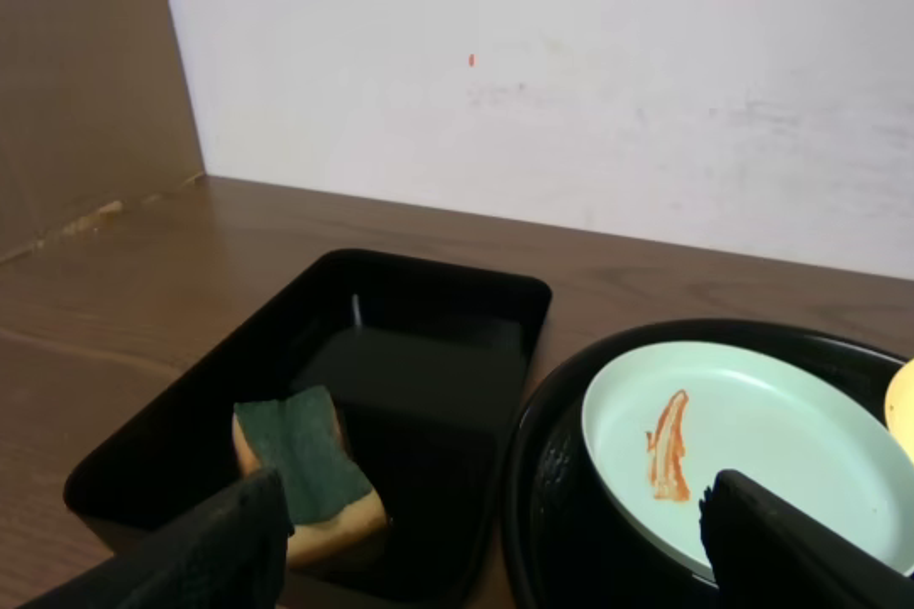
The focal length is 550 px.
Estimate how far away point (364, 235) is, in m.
0.591
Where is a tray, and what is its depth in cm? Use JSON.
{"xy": [581, 560], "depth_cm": 26.7}
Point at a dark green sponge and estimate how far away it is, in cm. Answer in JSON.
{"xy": [286, 425], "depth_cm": 29.9}
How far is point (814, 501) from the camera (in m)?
0.305
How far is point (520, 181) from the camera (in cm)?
62.2
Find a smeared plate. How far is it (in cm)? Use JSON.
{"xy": [769, 423], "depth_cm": 35.8}
